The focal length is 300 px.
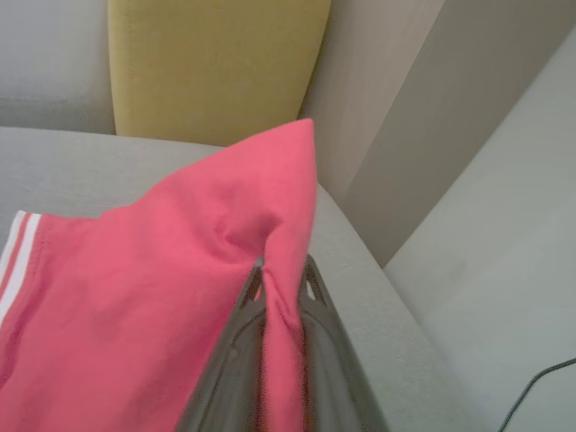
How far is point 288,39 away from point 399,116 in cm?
20.3

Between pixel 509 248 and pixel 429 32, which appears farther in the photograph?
pixel 509 248

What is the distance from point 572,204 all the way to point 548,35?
23.2 cm

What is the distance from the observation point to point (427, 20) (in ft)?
1.149

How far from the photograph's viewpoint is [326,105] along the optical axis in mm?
523

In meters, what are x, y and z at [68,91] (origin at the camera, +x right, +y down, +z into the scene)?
(-0.361, -0.205, 0.482)

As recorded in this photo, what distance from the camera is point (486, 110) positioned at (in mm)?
463

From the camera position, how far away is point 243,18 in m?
0.419

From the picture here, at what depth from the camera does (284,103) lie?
0.529 meters

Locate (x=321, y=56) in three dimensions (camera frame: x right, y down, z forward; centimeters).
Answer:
(5.7, -27.5, 53.2)

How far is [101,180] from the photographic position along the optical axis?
28.8cm

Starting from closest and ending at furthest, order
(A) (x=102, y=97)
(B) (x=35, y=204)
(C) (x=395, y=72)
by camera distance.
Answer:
(B) (x=35, y=204) < (C) (x=395, y=72) < (A) (x=102, y=97)

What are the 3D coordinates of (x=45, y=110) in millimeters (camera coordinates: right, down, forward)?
(-377, -166, 453)

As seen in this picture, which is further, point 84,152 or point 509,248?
point 509,248

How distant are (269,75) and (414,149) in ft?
0.834

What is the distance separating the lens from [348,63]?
472 millimetres

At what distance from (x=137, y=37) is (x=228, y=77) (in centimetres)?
12.9

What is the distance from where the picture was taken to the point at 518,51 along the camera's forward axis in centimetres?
40.9

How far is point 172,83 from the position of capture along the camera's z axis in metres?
0.440

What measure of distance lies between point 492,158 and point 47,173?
2.024 ft

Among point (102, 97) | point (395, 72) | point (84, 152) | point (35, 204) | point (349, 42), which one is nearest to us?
point (35, 204)

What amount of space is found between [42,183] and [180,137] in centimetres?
25.7
